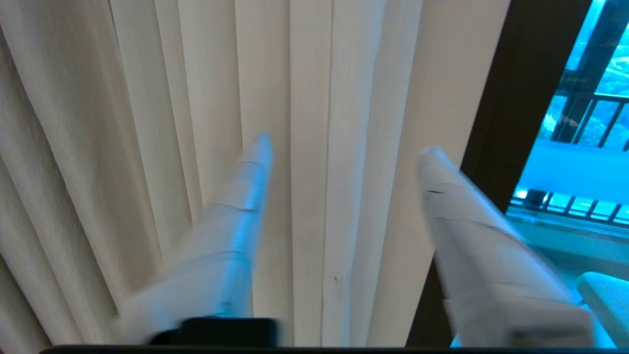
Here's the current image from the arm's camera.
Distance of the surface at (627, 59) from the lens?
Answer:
About 0.47 meters
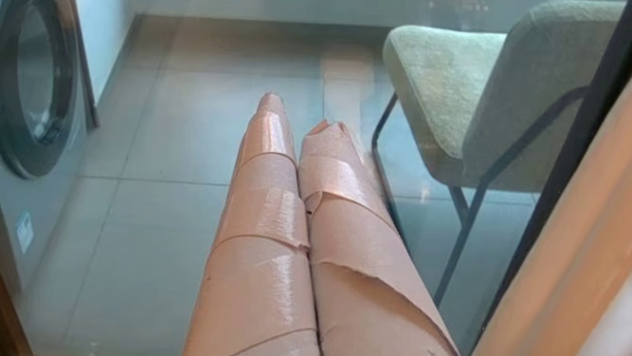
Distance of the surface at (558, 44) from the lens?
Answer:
About 0.75 meters
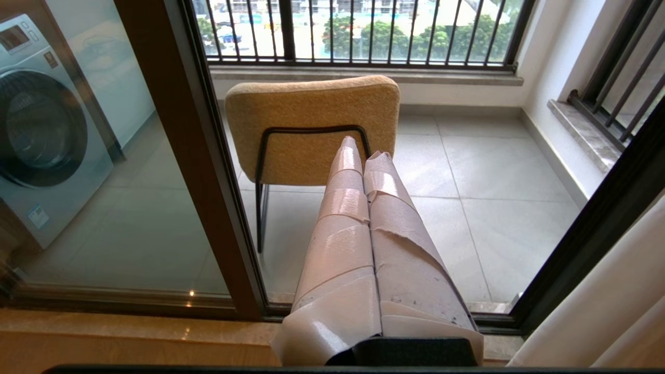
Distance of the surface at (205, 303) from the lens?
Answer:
About 1.28 meters
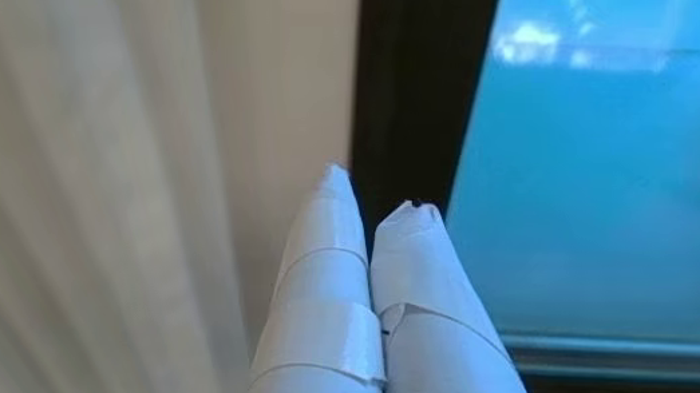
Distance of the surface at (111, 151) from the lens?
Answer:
About 0.52 meters
